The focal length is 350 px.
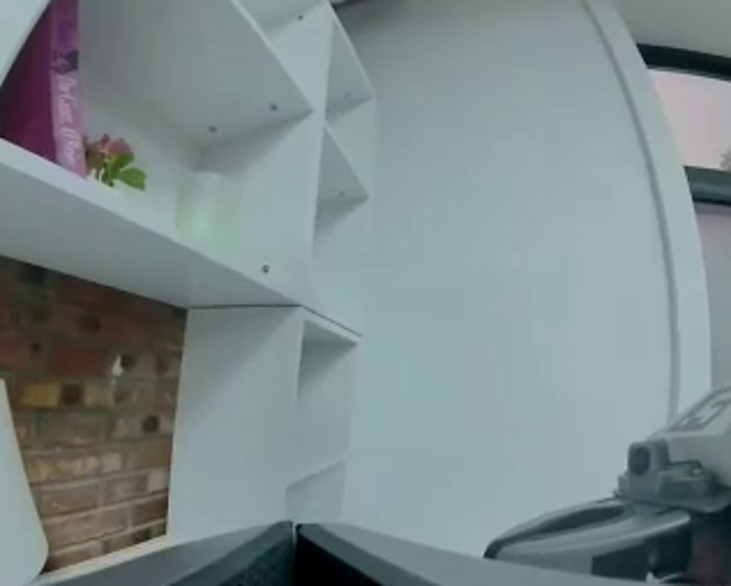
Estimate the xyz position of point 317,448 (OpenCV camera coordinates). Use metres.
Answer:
(-0.093, 0.324, 0.673)

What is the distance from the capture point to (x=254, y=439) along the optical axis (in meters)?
0.44

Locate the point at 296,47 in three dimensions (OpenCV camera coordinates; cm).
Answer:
(-11.2, -48.7, 62.6)

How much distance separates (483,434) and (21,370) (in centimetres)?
88.2

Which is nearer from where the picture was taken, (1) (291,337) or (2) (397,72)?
(1) (291,337)

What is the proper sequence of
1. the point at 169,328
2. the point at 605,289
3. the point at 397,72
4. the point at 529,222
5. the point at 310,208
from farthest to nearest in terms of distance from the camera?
the point at 397,72
the point at 529,222
the point at 605,289
the point at 169,328
the point at 310,208

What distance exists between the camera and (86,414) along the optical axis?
409 millimetres

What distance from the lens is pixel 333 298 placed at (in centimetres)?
75.6

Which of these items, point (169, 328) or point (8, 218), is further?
point (169, 328)

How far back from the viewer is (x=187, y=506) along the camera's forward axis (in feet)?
1.45

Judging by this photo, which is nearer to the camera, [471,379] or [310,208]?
[310,208]

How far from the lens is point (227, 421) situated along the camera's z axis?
1.518 ft

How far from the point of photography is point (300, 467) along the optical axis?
0.51m

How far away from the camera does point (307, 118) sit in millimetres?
550

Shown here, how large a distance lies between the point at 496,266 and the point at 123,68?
839 mm

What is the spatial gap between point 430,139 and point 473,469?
865mm

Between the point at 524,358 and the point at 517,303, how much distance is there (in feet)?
0.42

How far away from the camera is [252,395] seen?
0.46m

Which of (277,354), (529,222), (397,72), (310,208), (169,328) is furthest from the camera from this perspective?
(397,72)

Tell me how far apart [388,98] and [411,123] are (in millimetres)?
135

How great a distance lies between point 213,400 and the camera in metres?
0.48

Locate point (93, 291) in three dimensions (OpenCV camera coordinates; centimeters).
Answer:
(-42.3, -1.7, 44.7)

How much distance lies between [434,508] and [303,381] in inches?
16.96
